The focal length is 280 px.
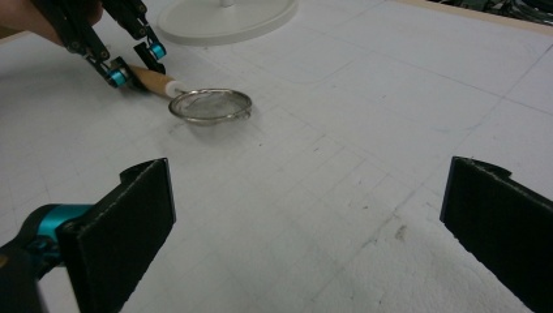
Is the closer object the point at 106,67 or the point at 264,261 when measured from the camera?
the point at 264,261

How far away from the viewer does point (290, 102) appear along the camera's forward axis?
0.26m

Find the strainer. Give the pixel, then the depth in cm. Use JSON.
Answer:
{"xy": [210, 104], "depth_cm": 26.6}

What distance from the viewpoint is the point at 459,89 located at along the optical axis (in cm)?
24.2

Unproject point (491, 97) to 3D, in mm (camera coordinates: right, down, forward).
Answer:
(177, -48, 231)

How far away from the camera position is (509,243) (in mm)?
69

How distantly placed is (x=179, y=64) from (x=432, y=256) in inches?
12.31

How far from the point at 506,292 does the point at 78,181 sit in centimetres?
28.2

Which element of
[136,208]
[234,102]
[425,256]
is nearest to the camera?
[136,208]

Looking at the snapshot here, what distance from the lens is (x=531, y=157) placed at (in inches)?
7.36

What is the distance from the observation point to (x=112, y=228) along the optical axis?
0.203 ft

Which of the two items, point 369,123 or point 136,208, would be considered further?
point 369,123

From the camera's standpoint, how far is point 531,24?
301 mm

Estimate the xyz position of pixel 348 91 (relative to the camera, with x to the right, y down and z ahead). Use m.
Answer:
(0.066, -0.058, 0.258)

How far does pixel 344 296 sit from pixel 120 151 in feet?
0.68

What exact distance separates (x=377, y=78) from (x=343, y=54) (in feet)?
0.19

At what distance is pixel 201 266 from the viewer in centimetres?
16.2

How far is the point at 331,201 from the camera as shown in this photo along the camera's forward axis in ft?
0.60
